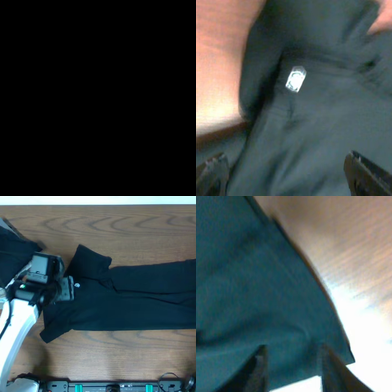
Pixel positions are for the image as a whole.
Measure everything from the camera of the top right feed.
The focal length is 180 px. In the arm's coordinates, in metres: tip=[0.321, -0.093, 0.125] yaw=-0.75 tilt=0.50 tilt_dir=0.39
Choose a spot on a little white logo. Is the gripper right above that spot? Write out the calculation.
Little white logo: at (295, 79)
Spot straight below the gripper: (262, 122)
Error right in the image ≈ 0.044 m
Error up in the image ≈ 0.059 m
Image right, in the arm's axes = (cos(yaw), sin(yaw)) = (cos(-0.75), sin(-0.75)) = (0.732, -0.682)
Image up, in the arm's axes = (-sin(yaw), cos(yaw)) = (0.682, 0.732)
Move = error right × image right + error up × image up = 0.044 × (0.732, -0.682) + 0.059 × (0.682, 0.732) = (0.072, 0.013) m
New position = tip + move = (0.321, -0.093) + (0.072, 0.013) = (0.393, -0.080) m
Length of the move = √(0.072² + 0.013²) = 0.073 m
Lined up (within 0.02 m)? 0.073 ≥ 0.02, so no
